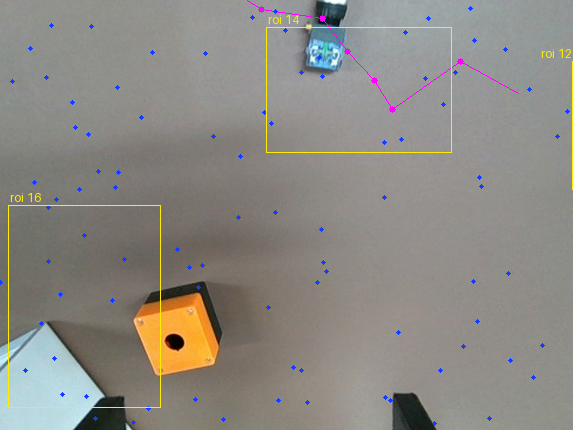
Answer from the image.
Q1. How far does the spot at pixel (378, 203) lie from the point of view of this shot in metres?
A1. 0.508m

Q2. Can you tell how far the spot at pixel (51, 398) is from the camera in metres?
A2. 0.500m

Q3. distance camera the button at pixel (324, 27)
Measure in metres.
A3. 0.434m

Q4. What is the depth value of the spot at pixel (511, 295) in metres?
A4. 0.539m

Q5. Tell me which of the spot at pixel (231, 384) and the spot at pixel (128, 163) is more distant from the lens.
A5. The spot at pixel (231, 384)

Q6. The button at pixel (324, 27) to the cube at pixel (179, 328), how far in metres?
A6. 0.342m

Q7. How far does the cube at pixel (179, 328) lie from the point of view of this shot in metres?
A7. 0.492m

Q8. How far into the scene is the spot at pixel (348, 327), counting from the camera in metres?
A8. 0.555m

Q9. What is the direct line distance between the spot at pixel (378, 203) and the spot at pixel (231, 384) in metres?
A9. 0.301m

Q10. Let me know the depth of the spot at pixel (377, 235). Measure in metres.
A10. 0.520m

